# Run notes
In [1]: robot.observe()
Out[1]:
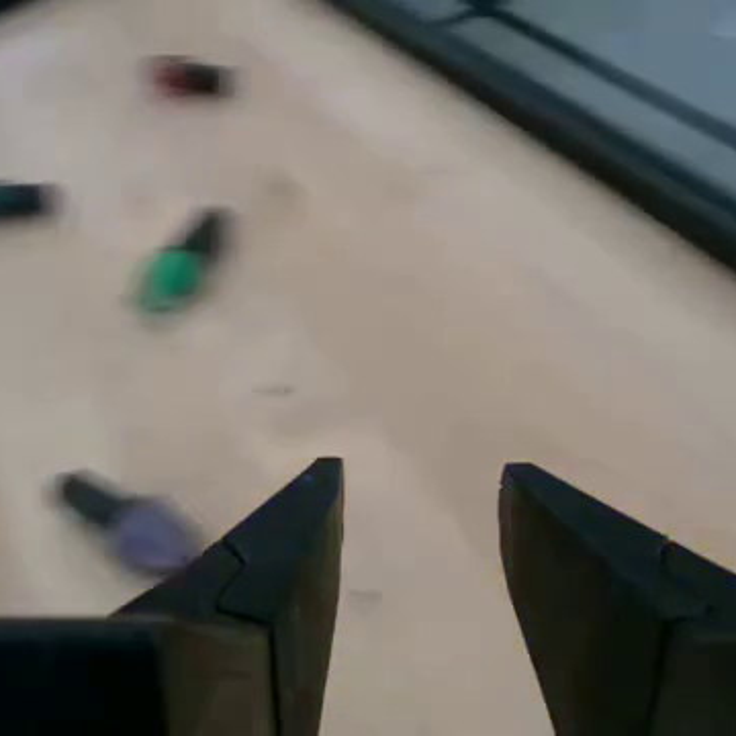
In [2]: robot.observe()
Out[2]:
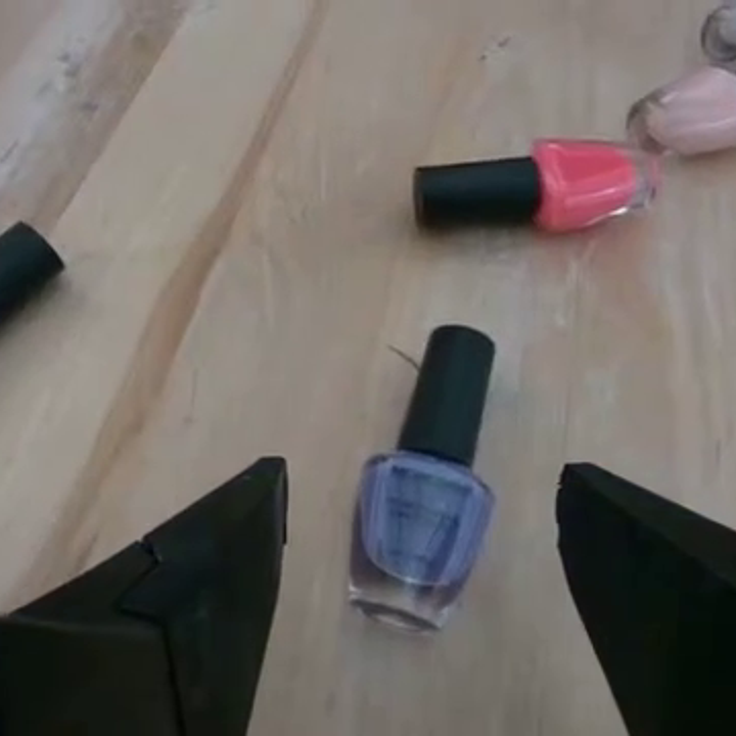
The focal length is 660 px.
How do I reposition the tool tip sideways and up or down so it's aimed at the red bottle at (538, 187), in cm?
3.7 centimetres right / 4.1 centimetres up
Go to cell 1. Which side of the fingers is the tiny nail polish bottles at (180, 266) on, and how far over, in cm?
9.1 centimetres left
